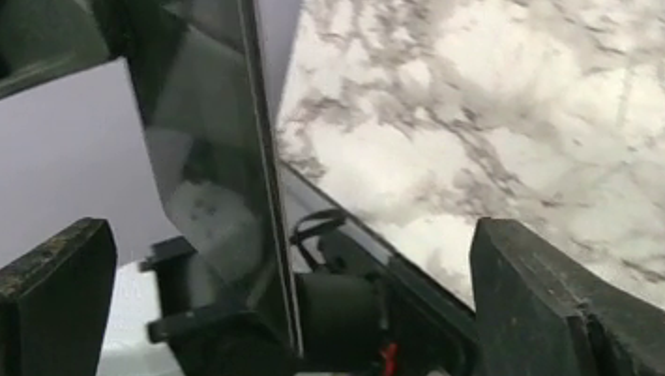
<question>Estimate, in the real 3D scene, the distance from the point at column 289, row 118 to the point at column 25, row 270.
A) 279 mm B) 130 mm C) 602 mm</question>
<answer>C</answer>
<question>How far is the point at column 25, row 270 from where the picture was taken?
A) 114 mm B) 72 mm C) 181 mm</question>
<answer>A</answer>
<question>Which is at a greater distance from the camera, the point at column 308, row 42 or the point at column 205, row 332?
A) the point at column 308, row 42 B) the point at column 205, row 332</question>
<answer>A</answer>
<question>Please tell me the depth of the point at column 478, row 167 as seen from the camera.
A) 464 mm B) 217 mm</question>
<answer>A</answer>
<question>distance the point at column 188, row 158 and the point at column 478, row 167
A) 225 mm B) 327 mm C) 474 mm</question>
<answer>B</answer>
